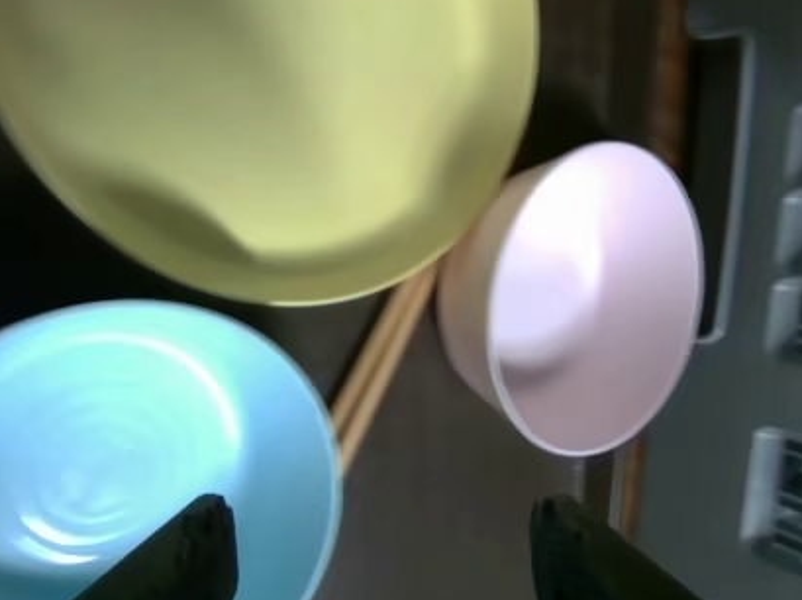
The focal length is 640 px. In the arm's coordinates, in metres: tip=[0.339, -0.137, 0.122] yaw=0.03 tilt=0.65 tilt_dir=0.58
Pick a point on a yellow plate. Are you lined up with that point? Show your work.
Yellow plate: pixel (259, 100)
Spot straight below the gripper: (162, 363)
Error right in the picture ≈ 0.034 m
Error up in the picture ≈ 0.082 m
Picture right, in the arm's axes = (cos(yaw), sin(yaw)) = (cos(0.03), sin(0.03)) = (1.000, 0.030)
Picture up, in the arm's axes = (-sin(yaw), cos(yaw)) = (-0.030, 1.000)
Move = error right × picture right + error up × picture up = 0.034 × (1.000, 0.030) + 0.082 × (-0.030, 1.000) = (0.032, 0.083) m
Target = tip + move = (0.339, -0.137) + (0.032, 0.083) = (0.371, -0.054) m
Length of the move = √(0.032² + 0.083²) = 0.089 m
Lined up (within 0.02 m)? 0.089 ≥ 0.02, so no
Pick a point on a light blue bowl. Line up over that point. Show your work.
Light blue bowl: pixel (124, 406)
Spot straight below the gripper: (162, 363)
Error right in the picture ≈ -0.011 m
Error up in the picture ≈ -0.013 m
Picture right, in the arm's axes = (cos(yaw), sin(yaw)) = (cos(0.03), sin(0.03)) = (1.000, 0.030)
Picture up, in the arm's axes = (-sin(yaw), cos(yaw)) = (-0.030, 1.000)
Move = error right × picture right + error up × picture up = -0.011 × (1.000, 0.030) + (-0.013) × (-0.030, 1.000) = (-0.011, -0.013) m
Target = tip + move = (0.339, -0.137) + (-0.011, -0.013) = (0.328, -0.150) m
Length of the move = √((-0.011)² + (-0.013)²) = 0.017 m
Lined up before moving (within 0.02 m)? 0.017 < 0.02, so yes
